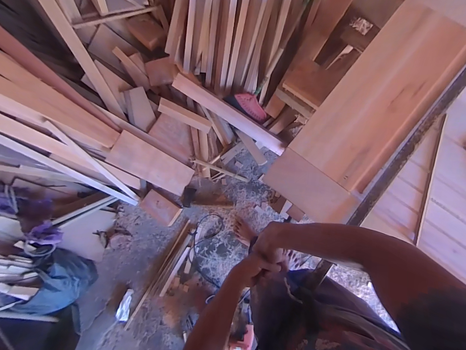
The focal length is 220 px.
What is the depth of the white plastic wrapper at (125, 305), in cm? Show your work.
Endpoints: (128, 288), (121, 322)
Actual size ≈ 19.7 cm
Size in pixels = √((128 - 121)² + (322 - 288)²) = 35 px
Distance from the camera = focal length · actual size / size in pixels = 220 · 19.7 / 35 = 123.8 cm
